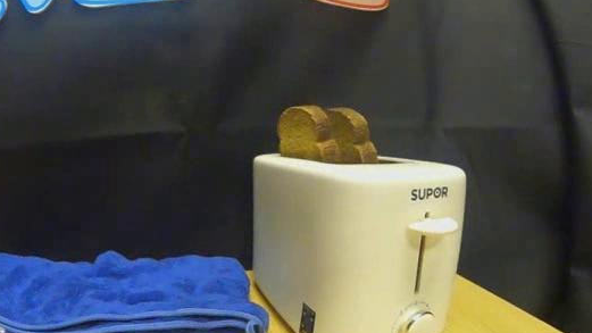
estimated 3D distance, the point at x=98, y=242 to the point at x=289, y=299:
9.2 in
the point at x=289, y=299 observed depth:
11.3 in
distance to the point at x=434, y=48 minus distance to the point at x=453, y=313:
8.1 in
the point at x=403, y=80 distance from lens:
19.8 in
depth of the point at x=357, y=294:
8.8 in
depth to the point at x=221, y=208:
16.2 in
